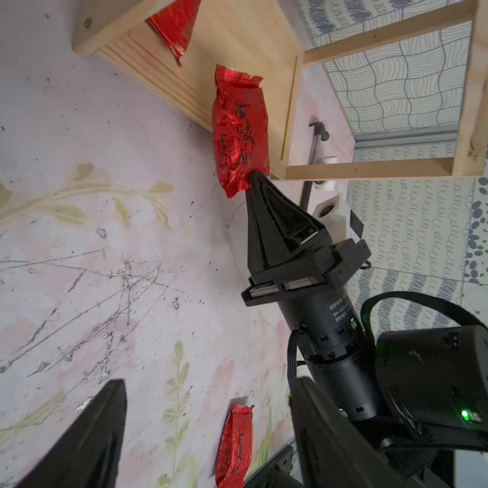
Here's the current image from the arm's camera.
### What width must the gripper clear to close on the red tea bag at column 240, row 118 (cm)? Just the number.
4.6

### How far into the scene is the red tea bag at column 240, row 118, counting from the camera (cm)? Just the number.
21.7

